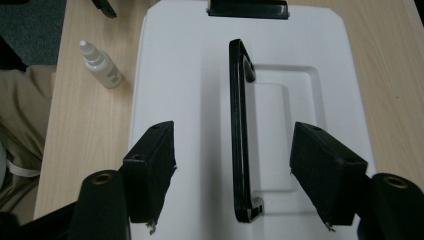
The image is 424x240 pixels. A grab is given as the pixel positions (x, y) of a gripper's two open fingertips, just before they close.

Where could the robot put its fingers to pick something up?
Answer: [[77, 71], [114, 53]]

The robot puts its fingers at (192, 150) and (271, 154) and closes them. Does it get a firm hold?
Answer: Yes

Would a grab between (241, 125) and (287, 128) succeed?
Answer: No

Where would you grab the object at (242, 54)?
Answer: [[208, 128], [254, 129]]

